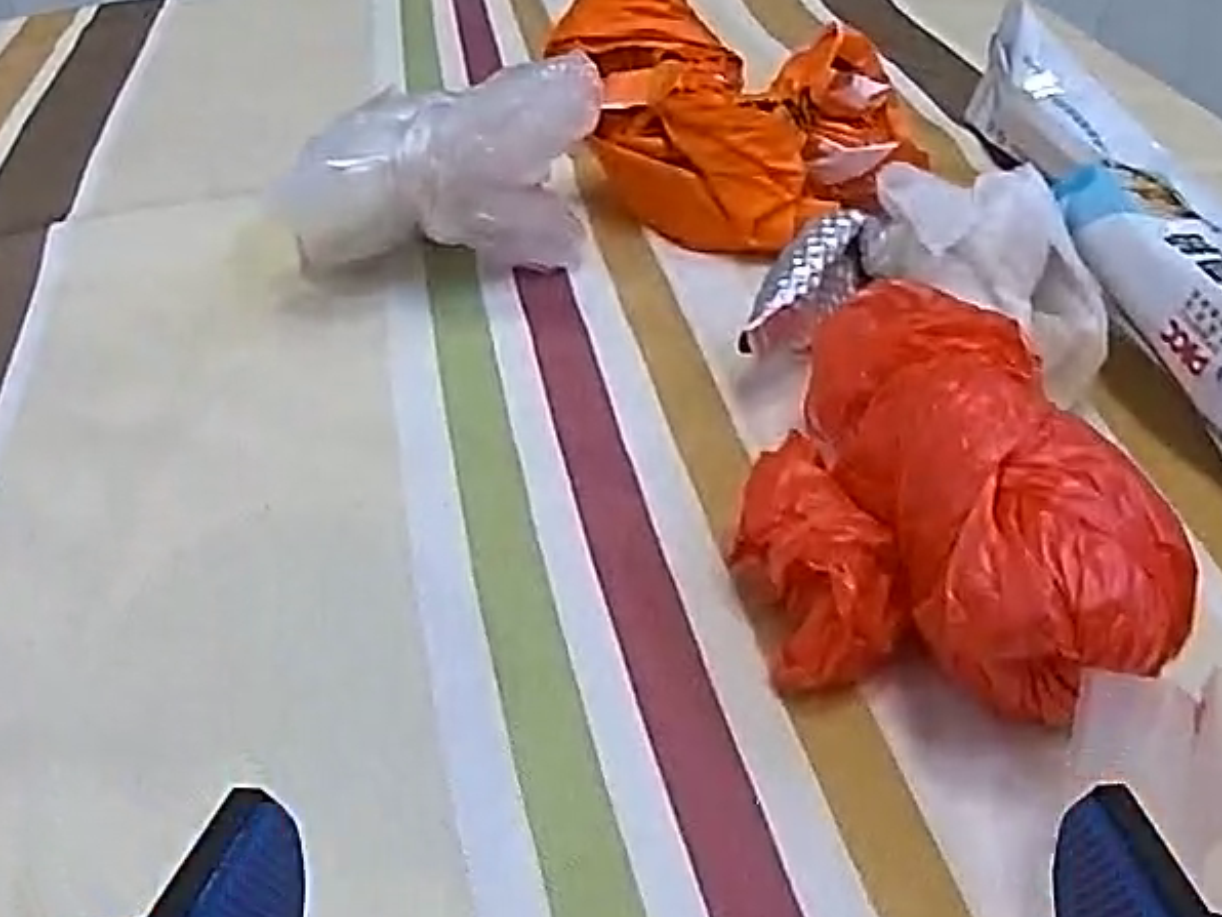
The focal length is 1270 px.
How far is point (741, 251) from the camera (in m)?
0.287
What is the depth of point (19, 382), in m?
0.239
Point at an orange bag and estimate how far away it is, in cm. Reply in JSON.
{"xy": [935, 491], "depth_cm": 17.0}
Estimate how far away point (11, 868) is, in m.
0.151
